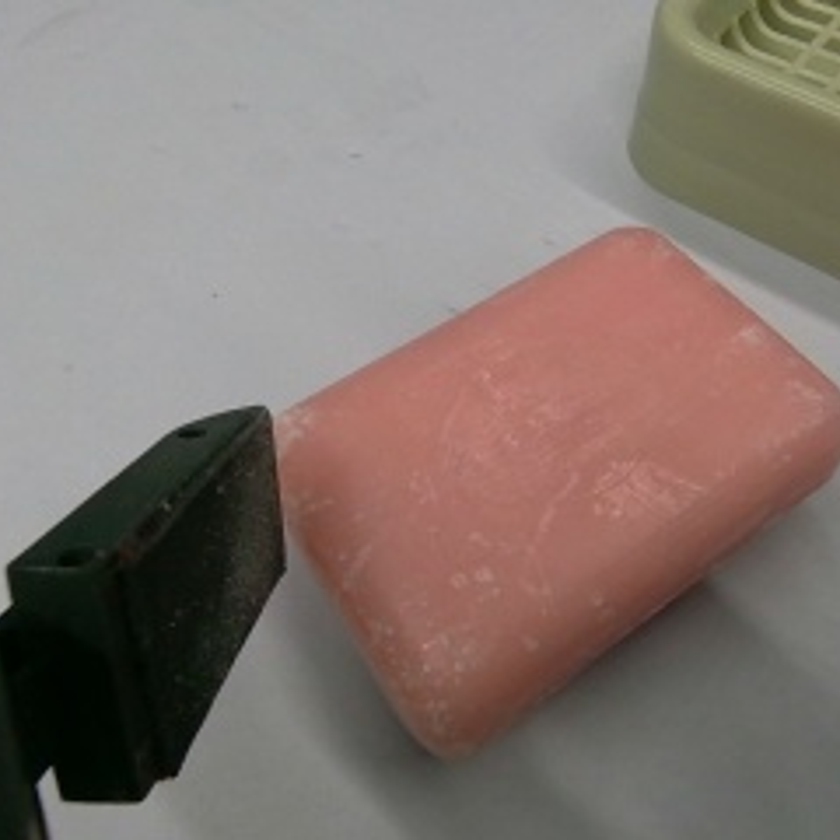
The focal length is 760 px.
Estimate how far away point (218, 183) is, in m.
0.18
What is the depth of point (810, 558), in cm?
12.7
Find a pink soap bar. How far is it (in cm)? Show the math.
Pixel: (533, 470)
Endpoints: (341, 607), (758, 318)
Span in pixels = √((758 - 341)² + (607 - 318)²) = 507 px
Actual span ≈ 7.3 cm
Depth = focal length · actual span / span in pixels = 760 · 7.3 / 507 = 10.9 cm
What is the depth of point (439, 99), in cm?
19.1
